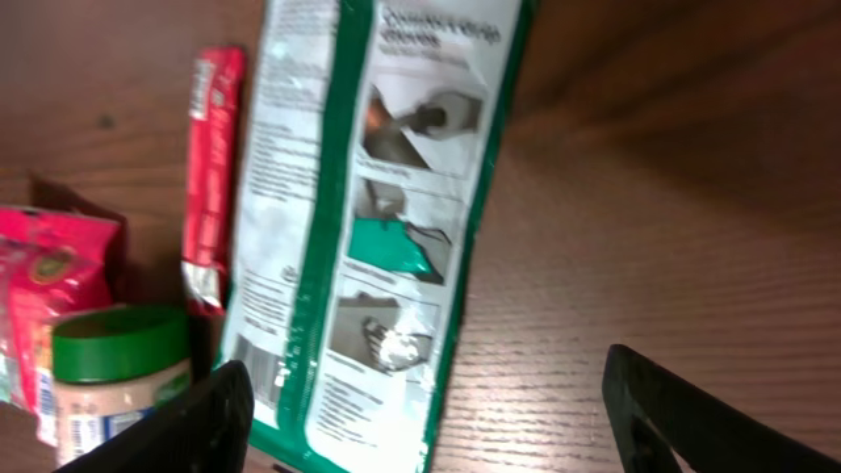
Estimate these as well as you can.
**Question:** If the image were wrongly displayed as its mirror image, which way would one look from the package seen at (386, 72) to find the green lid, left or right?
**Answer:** Right.

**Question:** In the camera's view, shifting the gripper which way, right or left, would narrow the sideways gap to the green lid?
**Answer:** Left.

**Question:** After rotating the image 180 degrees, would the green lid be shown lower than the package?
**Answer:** No.

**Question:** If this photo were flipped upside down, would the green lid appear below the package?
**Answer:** No.

